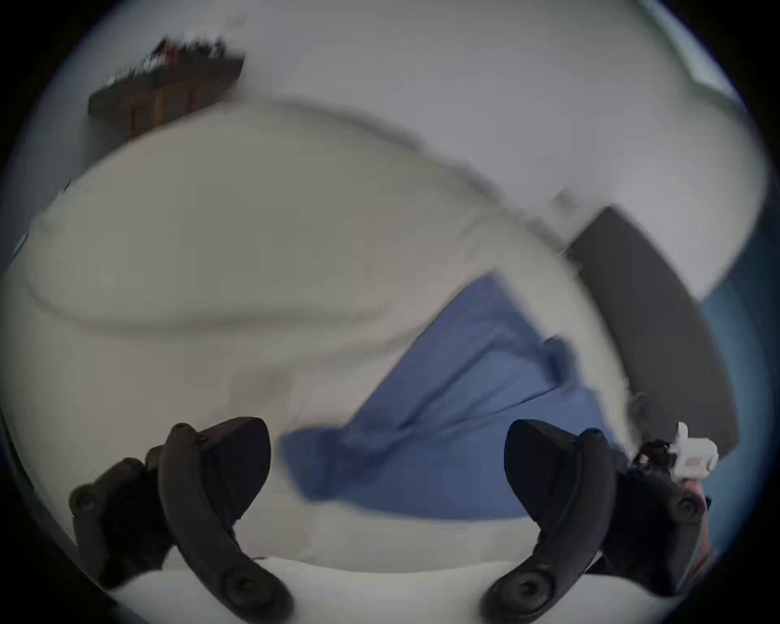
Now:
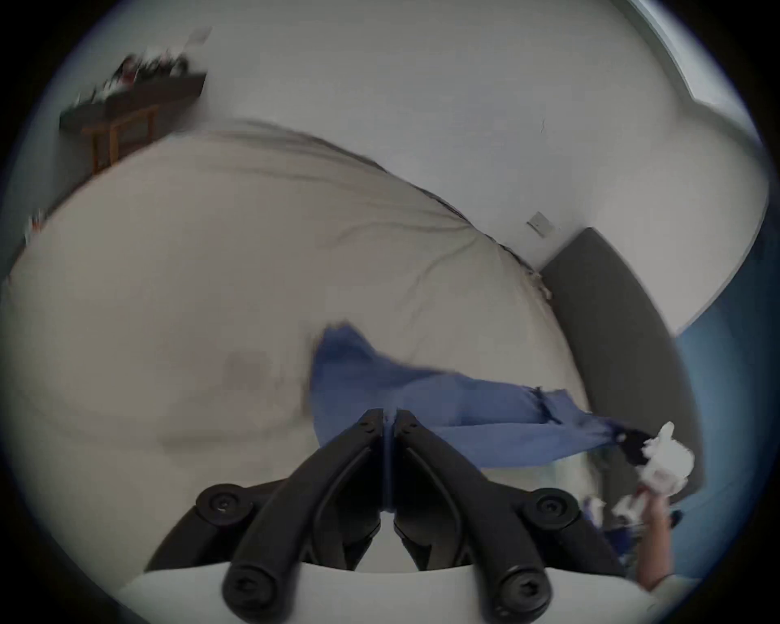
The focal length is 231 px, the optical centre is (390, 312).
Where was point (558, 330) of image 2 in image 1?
[590, 301]
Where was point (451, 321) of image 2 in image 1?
[499, 269]
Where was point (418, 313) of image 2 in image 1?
[471, 258]
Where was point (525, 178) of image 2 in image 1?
[547, 158]
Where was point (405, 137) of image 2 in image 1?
[434, 124]
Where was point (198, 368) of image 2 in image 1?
[283, 273]
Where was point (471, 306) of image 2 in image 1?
[513, 262]
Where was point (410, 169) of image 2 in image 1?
[440, 152]
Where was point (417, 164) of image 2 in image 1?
[447, 148]
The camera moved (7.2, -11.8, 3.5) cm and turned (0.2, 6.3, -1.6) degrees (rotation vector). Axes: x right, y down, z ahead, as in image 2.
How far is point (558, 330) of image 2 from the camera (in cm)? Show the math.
Same point in image 1: (590, 301)
Lens distortion: too large to triangulate
Depth by eye ≈ 96.4 cm
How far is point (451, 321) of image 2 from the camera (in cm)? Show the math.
Same point in image 1: (499, 269)
Lens distortion: too large to triangulate
Depth by eye ≈ 51.9 cm
